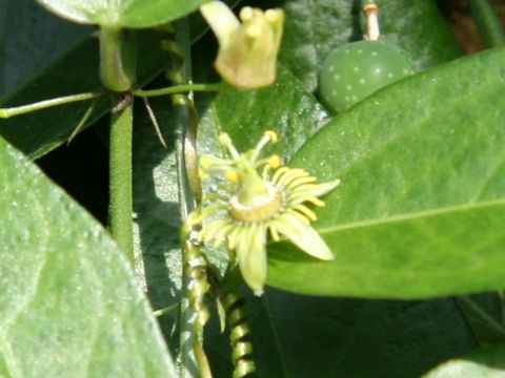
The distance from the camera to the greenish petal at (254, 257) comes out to 15.9 cm.
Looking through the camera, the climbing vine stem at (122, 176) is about 17.5 cm away.
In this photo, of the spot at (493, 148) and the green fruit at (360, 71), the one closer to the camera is the spot at (493, 148).
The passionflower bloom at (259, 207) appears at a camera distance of 16.6 cm.
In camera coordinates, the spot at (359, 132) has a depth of 17.0 cm.
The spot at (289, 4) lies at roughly 20.3 cm from the camera.
